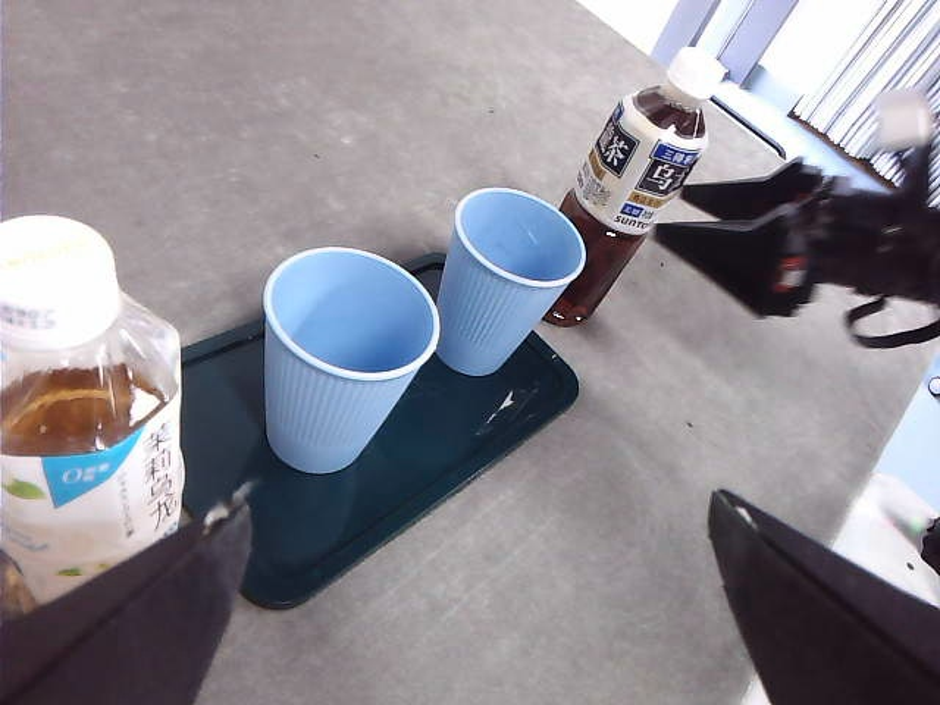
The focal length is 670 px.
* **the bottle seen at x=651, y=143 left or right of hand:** right
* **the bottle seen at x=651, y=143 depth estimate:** 41.2 centimeters
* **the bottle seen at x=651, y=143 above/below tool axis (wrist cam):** 4.8 centimeters up
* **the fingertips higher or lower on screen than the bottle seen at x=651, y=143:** lower
